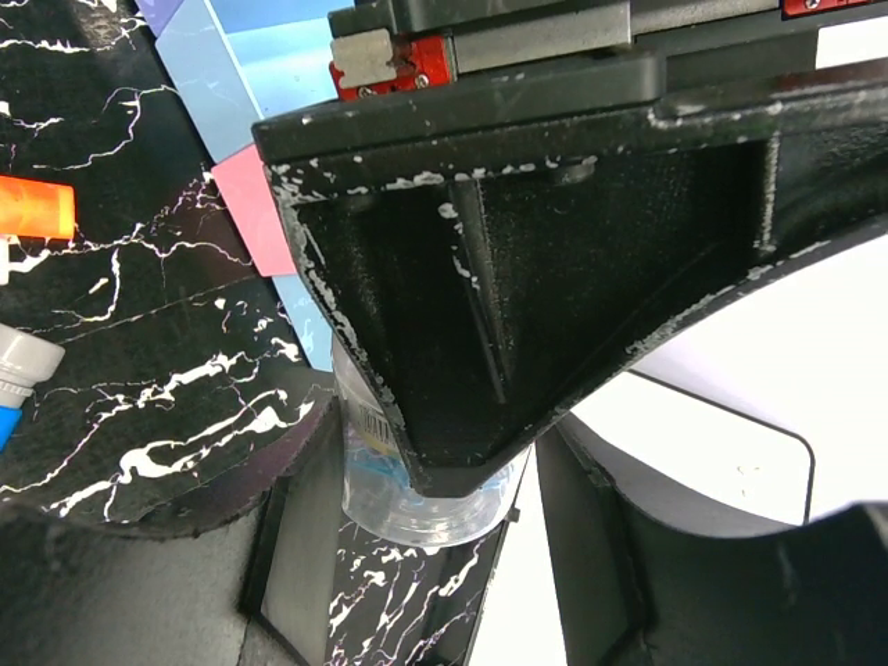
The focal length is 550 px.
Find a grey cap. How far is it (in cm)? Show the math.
Location: (29, 360)
Edges: (7, 406), (33, 336)
Size in the image = sqrt((33 - 7)**2 + (406 - 336)**2) = 75 px
Actual size ~ 3.6 cm
Depth = focal length * actual size / size in the image = 550 * 3.6 / 75 = 26.4 cm
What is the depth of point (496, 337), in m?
0.09
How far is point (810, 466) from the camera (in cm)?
55.2
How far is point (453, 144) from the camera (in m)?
0.06
